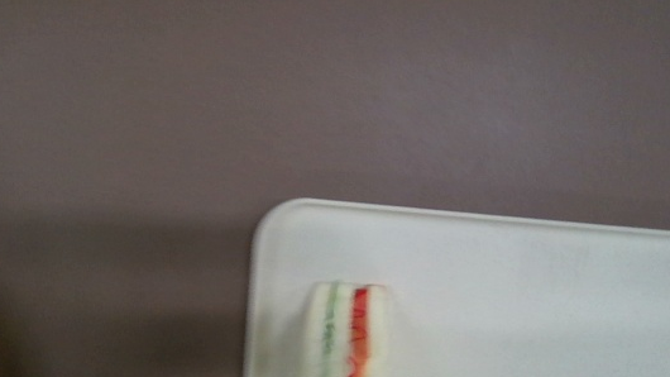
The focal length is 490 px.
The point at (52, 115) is 0.0 cm above the work surface.
